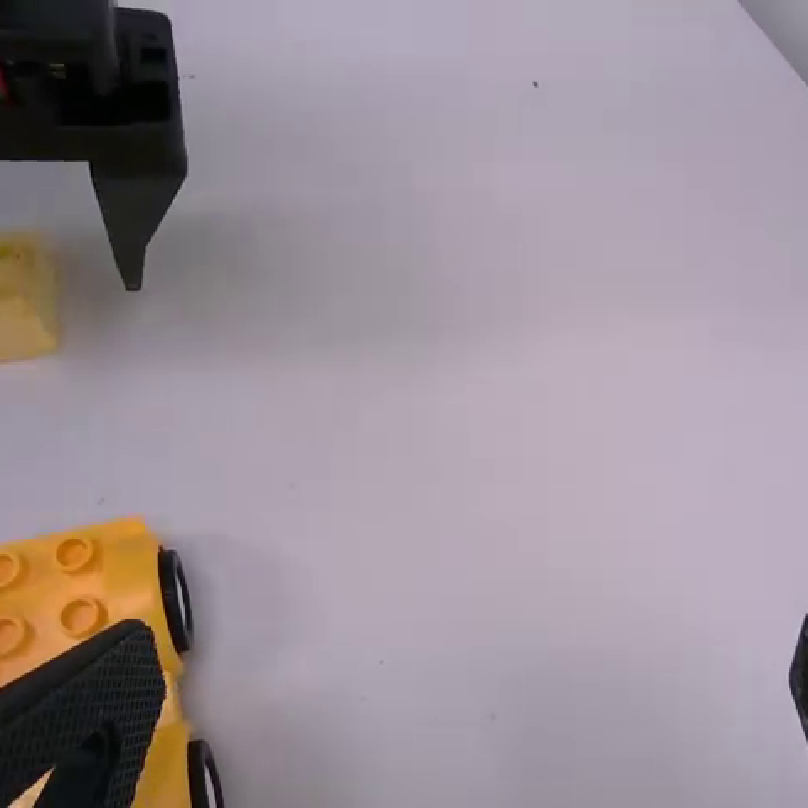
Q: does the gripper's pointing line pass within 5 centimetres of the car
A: No.
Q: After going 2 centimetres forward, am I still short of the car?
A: Yes.
